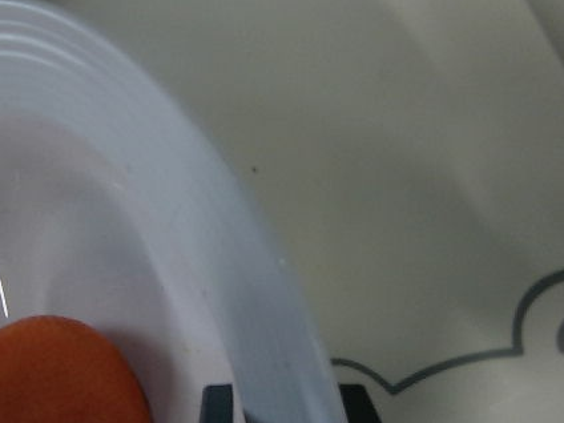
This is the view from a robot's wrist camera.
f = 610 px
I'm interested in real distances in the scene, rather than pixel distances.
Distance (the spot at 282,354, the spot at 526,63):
8.1 cm
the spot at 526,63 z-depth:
13.6 cm
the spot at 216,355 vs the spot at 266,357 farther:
the spot at 216,355
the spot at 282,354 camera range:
12.3 cm
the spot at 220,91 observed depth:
17.6 cm
